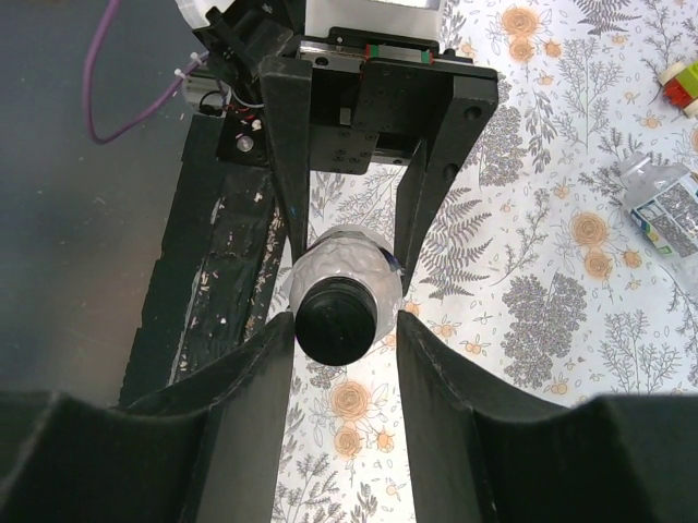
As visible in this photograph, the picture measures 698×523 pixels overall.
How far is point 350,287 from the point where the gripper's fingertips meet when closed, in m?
0.015

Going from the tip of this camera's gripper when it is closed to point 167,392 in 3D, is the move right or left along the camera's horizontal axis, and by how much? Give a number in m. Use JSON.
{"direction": "left", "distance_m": 0.032}

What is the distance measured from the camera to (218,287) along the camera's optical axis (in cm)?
49.2

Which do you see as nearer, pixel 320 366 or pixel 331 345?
pixel 331 345

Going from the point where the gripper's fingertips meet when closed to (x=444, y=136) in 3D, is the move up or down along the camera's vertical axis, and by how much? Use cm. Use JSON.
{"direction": "up", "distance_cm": 8.0}

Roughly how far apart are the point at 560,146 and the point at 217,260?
1.390 feet

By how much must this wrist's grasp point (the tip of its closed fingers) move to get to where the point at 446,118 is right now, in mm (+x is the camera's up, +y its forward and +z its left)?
(86, 44, -45)

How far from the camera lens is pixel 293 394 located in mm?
459

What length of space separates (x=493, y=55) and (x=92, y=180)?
1.713 ft

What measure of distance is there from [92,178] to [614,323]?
63.1 centimetres

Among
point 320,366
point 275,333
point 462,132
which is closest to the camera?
point 275,333

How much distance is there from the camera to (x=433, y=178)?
0.217m

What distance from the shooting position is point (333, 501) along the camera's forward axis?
435 mm

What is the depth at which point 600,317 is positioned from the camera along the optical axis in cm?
45.9

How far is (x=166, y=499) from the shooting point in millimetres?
54

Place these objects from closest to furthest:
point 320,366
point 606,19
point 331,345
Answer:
point 331,345
point 320,366
point 606,19

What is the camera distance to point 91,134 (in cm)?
53.3

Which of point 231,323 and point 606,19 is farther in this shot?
point 606,19

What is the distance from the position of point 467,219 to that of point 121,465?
0.478 metres

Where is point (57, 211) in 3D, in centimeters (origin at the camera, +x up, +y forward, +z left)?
(6.7, 51.9, 35.7)

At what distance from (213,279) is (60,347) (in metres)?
0.190

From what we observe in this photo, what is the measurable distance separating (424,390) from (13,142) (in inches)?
26.01

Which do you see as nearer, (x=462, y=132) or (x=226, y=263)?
(x=462, y=132)

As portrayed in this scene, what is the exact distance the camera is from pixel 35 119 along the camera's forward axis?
54.7cm

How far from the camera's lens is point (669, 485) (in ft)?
0.099

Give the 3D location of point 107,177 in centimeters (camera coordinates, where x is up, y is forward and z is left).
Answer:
(11.0, 52.4, 29.8)

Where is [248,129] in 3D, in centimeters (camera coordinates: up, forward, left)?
(16.6, 51.8, 12.3)
